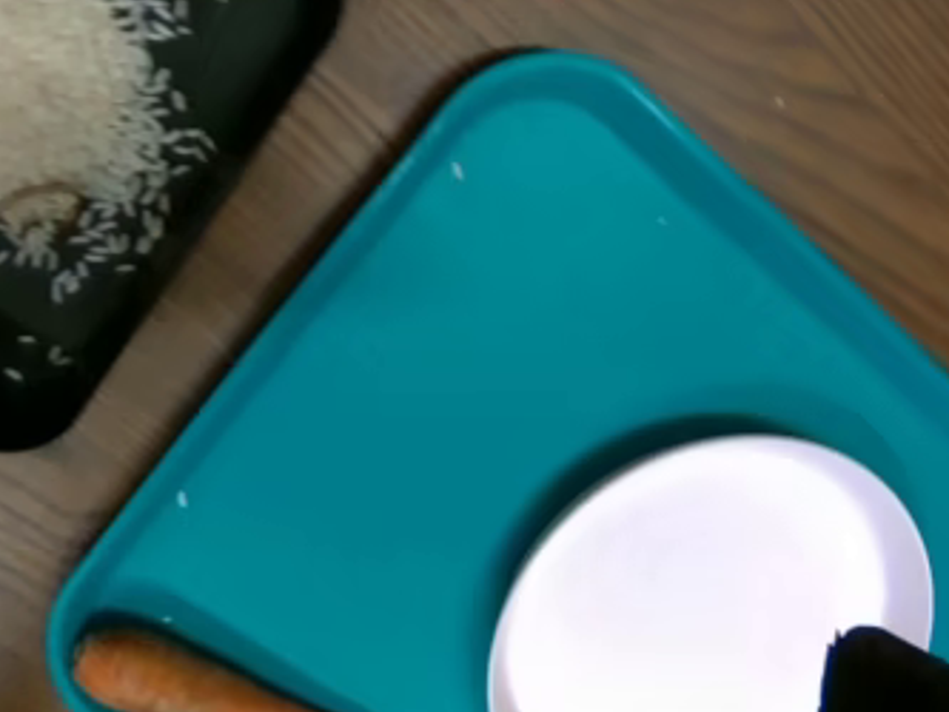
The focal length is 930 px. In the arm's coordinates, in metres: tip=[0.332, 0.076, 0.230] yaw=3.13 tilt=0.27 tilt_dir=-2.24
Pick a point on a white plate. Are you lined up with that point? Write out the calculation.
White plate: pixel (739, 548)
Spot straight below the gripper: (269, 269)
Error right in the picture ≈ 0.185 m
Error up in the picture ≈ -0.117 m
Picture right, in the arm's axes = (cos(yaw), sin(yaw)) = (cos(3.13), sin(3.13)) = (-1.000, 0.012)
Picture up, in the arm's axes = (-sin(yaw), cos(yaw)) = (-0.012, -1.000)
Move = error right × picture right + error up × picture up = 0.185 × (-1.000, 0.012) + (-0.117) × (-0.012, -1.000) = (-0.184, 0.119) m
New position = tip + move = (0.332, 0.076) + (-0.184, 0.119) = (0.148, 0.195) m
Distance to move = √((-0.184)² + 0.119²) = 0.219 m
Lined up (within 0.02 m)? 0.219 ≥ 0.02, so no
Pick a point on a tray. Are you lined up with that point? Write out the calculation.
Tray: pixel (568, 309)
Spot straight below the gripper: (269, 269)
Error right in the picture ≈ 0.108 m
Error up in the picture ≈ -0.017 m
Picture right, in the arm's axes = (cos(yaw), sin(yaw)) = (cos(3.13), sin(3.13)) = (-1.000, 0.012)
Picture up, in the arm's axes = (-sin(yaw), cos(yaw)) = (-0.012, -1.000)
Move = error right × picture right + error up × picture up = 0.108 × (-1.000, 0.012) + (-0.017) × (-0.012, -1.000) = (-0.108, 0.018) m
New position = tip + move = (0.332, 0.076) + (-0.108, 0.018) = (0.224, 0.094) m
Distance to move = √((-0.108)² + 0.018²) = 0.109 m
Lined up (within 0.02 m)? 0.109 ≥ 0.02, so no
